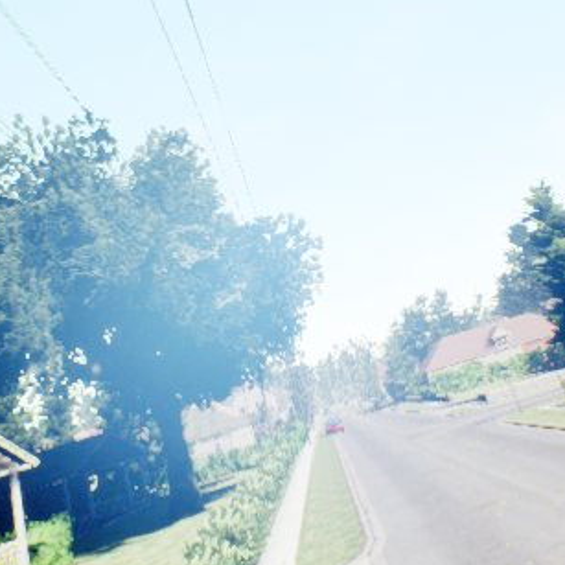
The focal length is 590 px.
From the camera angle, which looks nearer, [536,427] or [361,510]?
[361,510]

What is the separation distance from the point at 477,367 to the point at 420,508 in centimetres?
6210

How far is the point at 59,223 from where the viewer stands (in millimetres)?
28674

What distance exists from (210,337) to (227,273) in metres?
4.43

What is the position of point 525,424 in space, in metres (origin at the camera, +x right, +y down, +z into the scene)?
(11.67, 6.63, 28.76)

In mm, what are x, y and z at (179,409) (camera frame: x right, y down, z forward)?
(-5932, 7166, 35439)

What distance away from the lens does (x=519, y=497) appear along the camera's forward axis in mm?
15722

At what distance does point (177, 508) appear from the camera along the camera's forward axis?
110 ft

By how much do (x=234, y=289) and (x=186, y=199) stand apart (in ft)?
28.3

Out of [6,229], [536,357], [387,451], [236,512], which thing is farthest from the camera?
[536,357]

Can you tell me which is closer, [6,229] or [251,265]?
[6,229]

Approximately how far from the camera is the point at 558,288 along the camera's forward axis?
49.7m

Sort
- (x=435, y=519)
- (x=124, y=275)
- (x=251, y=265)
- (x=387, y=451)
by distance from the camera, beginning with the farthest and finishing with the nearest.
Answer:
(x=387, y=451)
(x=251, y=265)
(x=124, y=275)
(x=435, y=519)

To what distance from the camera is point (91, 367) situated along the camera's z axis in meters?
33.7

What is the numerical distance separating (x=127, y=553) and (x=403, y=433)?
22.3 meters

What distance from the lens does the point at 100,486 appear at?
56.0 meters

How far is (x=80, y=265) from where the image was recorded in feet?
89.2

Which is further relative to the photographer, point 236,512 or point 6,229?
point 6,229

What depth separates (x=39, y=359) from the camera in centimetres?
2800

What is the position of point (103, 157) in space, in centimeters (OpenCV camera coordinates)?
(-1084, -776, 3558)

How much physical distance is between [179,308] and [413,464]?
40.9ft

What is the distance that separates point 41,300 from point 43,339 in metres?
1.78

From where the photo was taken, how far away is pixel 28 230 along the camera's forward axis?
2814 centimetres
